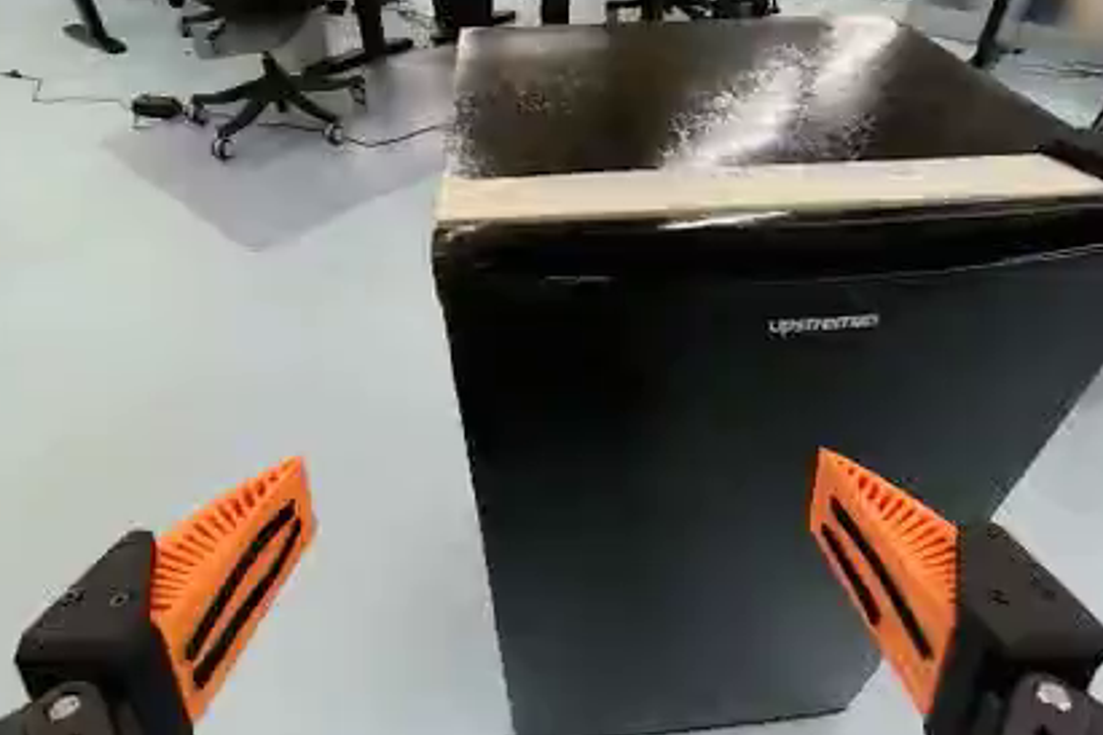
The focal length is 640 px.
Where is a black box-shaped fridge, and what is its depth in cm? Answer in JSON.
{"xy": [742, 245], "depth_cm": 37.4}
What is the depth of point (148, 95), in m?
2.86
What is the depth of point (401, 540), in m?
1.11
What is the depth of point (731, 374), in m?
0.43
